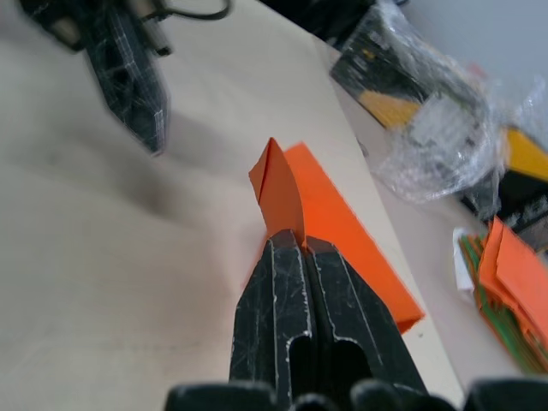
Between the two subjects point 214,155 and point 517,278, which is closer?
point 214,155

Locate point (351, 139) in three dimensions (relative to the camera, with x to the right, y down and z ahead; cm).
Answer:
(8.6, -7.3, 37.7)

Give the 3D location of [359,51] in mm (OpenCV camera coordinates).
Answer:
(114, -206, 452)

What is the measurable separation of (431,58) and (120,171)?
1.248 feet

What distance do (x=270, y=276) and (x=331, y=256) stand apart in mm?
16

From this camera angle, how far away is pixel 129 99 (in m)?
0.151

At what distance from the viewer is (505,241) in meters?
0.327

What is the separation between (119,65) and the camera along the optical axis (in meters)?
0.147

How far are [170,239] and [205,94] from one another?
142mm

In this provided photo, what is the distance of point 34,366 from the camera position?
11.3 centimetres

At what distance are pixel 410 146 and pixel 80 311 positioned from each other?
38.2cm

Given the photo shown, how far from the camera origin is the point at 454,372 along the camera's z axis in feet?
0.752

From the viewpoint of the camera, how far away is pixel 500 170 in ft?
1.174

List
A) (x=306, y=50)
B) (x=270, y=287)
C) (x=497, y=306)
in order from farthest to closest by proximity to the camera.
(x=306, y=50)
(x=497, y=306)
(x=270, y=287)

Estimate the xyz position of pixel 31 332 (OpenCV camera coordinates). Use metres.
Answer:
(-0.087, 0.046, 0.118)

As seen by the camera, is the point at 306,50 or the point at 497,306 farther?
the point at 306,50

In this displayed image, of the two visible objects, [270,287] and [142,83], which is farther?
[142,83]

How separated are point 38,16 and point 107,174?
0.246ft

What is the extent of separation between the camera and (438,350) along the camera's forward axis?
234 mm

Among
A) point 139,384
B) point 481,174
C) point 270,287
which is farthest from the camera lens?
point 481,174

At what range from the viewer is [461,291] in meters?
0.307

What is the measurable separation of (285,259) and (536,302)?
316 millimetres

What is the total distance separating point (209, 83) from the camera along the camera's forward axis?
279mm
